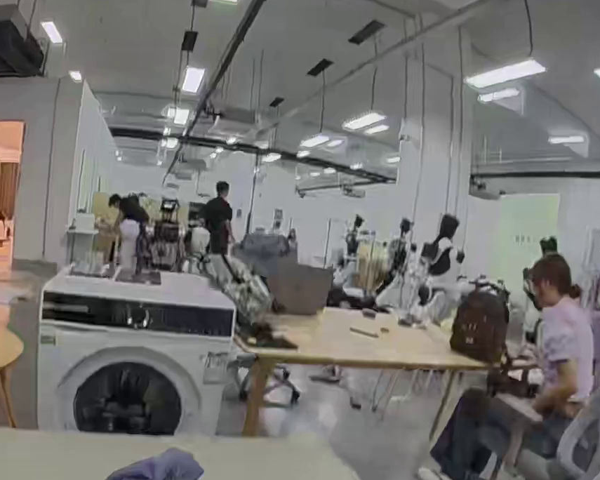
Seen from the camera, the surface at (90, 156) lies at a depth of 611.7 centimeters.
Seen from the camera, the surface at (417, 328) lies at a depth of 200.7 centimeters.
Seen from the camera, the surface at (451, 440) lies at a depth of 178.1 centimeters.
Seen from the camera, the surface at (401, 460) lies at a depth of 206.8 centimeters.
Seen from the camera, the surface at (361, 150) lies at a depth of 881.9 centimeters.
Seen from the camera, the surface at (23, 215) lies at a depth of 485.4 centimeters.
